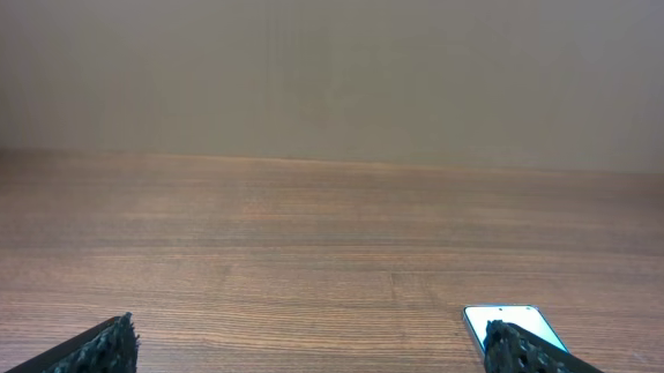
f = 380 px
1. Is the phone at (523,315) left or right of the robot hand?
Looks like right.
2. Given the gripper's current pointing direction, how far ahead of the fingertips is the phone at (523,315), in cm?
18.2 cm in the pointing direction.
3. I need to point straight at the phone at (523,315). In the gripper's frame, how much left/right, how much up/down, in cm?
Shift 18.2 cm right and 15.9 cm down.
